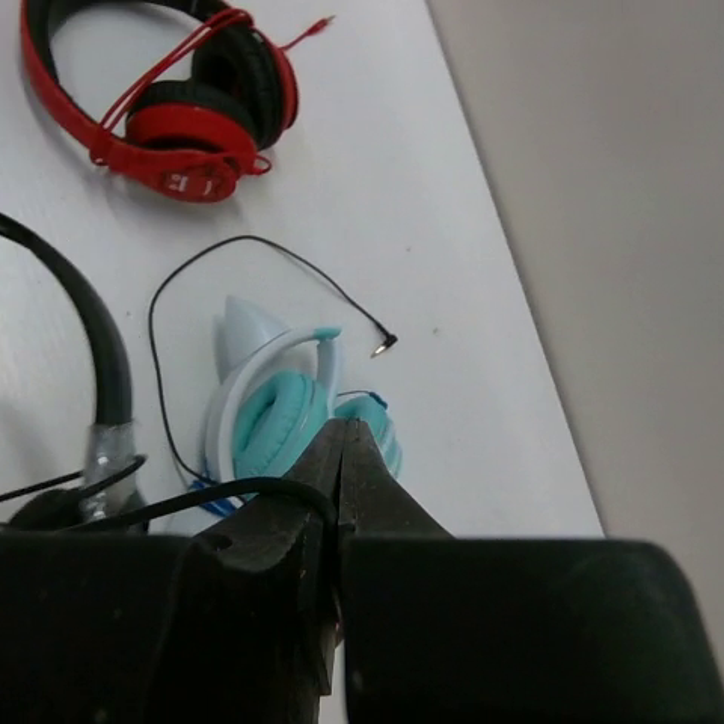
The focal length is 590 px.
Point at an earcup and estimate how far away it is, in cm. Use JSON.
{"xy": [237, 64], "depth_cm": 40.7}
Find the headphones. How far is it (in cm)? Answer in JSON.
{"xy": [196, 131], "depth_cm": 37.4}
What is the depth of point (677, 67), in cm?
47.6
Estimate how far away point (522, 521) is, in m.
0.58
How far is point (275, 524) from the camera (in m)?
0.08
